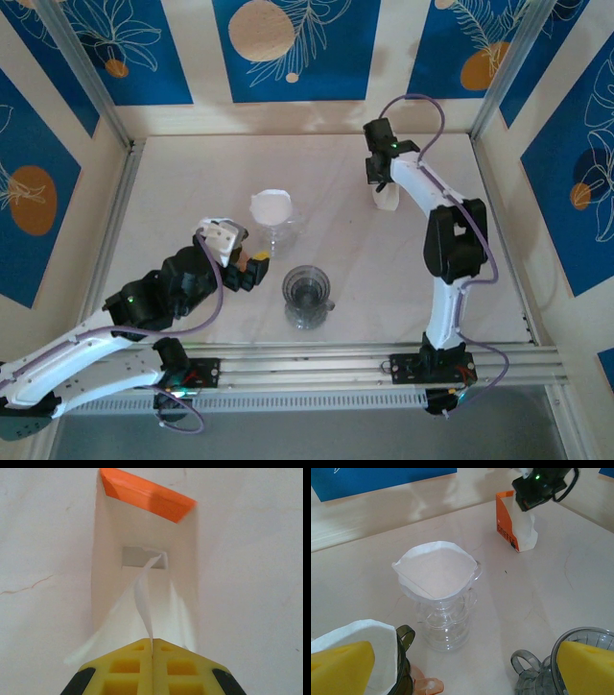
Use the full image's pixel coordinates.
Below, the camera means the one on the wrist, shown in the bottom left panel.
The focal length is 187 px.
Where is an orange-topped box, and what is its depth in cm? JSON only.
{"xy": [147, 496], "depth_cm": 9.1}
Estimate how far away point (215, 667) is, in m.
0.06
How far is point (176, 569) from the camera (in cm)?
22.6
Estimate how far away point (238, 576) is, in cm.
24.6
